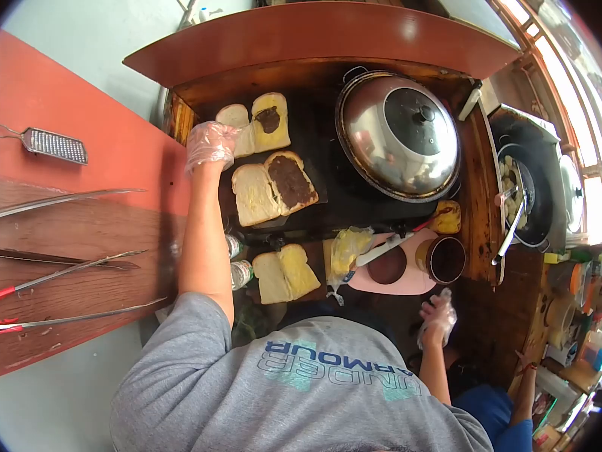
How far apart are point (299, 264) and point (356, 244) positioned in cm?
17.9

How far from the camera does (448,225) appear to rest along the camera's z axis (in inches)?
24.12

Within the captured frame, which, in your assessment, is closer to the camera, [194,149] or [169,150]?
[194,149]

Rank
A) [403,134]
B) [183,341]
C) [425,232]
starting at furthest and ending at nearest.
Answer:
[425,232] > [403,134] > [183,341]

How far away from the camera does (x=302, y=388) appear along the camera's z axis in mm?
213

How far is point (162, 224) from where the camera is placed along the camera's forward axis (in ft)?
1.435

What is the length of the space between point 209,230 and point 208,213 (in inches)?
1.23

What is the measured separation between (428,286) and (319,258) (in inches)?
14.77

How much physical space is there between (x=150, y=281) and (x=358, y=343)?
41.5 cm

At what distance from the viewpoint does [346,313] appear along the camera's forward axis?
1.232 meters

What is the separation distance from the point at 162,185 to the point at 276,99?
1.128 feet

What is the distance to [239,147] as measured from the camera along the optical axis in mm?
546

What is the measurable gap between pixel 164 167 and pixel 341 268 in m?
0.530

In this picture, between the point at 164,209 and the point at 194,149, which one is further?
the point at 164,209

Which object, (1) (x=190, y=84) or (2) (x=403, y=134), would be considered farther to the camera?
(1) (x=190, y=84)

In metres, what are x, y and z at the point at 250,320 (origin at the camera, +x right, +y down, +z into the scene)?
(-0.204, 0.388, 0.882)

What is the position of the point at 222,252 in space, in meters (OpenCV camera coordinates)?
(-0.144, 0.048, 0.407)

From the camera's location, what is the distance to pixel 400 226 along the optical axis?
60.2cm

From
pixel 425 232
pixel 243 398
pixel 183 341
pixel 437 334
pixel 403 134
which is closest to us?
pixel 243 398

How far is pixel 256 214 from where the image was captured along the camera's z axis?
528 mm

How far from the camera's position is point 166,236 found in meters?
0.443

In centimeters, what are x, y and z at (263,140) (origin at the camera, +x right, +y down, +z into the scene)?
(-8.8, -20.8, 53.0)

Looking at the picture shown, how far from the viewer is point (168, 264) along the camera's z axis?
45.0 centimetres
